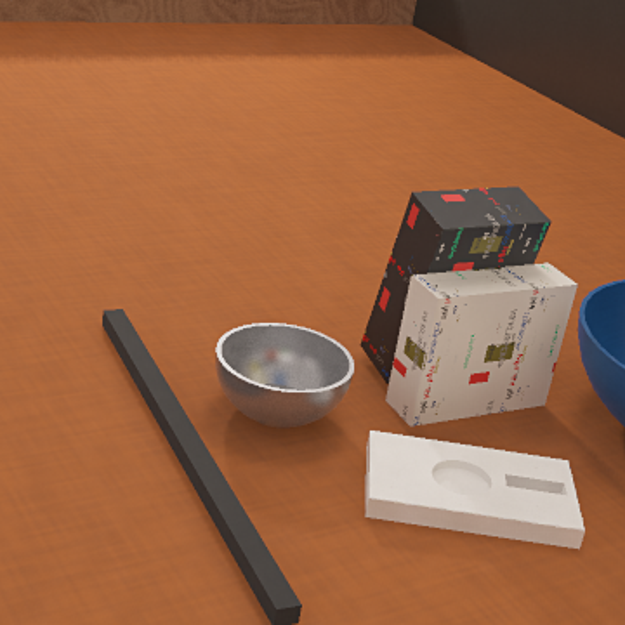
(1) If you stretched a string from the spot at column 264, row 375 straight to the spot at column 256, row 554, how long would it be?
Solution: 18 cm
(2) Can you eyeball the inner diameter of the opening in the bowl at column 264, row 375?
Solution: 8 cm
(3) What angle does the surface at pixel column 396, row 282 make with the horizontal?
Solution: 90°
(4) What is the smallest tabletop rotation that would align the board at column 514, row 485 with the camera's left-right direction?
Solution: 3°
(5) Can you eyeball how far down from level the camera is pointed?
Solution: 27°
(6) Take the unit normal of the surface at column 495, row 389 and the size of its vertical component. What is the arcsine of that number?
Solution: 0°
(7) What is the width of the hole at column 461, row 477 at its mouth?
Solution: 3 cm
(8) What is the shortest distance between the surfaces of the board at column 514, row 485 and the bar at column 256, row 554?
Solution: 7 cm
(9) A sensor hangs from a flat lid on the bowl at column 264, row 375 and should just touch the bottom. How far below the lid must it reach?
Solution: 3 cm
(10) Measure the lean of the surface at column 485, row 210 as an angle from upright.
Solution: 79°
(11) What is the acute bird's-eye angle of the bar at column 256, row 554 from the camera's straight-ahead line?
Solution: 28°
